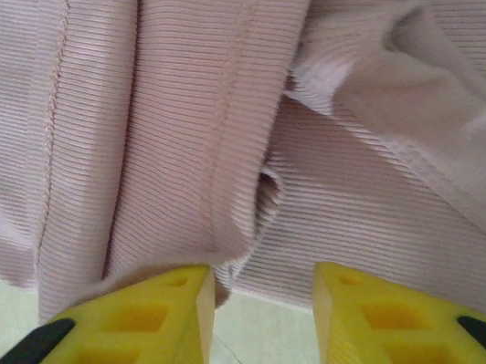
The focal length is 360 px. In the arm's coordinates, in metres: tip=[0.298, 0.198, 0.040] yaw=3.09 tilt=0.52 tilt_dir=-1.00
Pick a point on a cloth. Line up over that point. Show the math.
Cloth: pixel (382, 147)
Spot straight below the gripper: (286, 251)
Offset right in the image ≈ 0.029 m
Offset up in the image ≈ 0.034 m
Image right, in the arm's axes = (cos(yaw), sin(yaw)) = (cos(3.09), sin(3.09)) = (-0.999, 0.052)
Image up, in the arm's axes = (-sin(yaw), cos(yaw)) = (-0.052, -0.999)
Move = offset right × image right + offset up × image up = 0.029 × (-0.999, 0.052) + 0.034 × (-0.052, -0.999) = (-0.031, -0.032) m
Target = tip + move = (0.298, 0.198) + (-0.031, -0.032) = (0.267, 0.166) m
Length of the move = √((-0.031)² + (-0.032)²) = 0.045 m
Lined up before moving (within 0.02 m)? 0.045 ≥ 0.02, so no
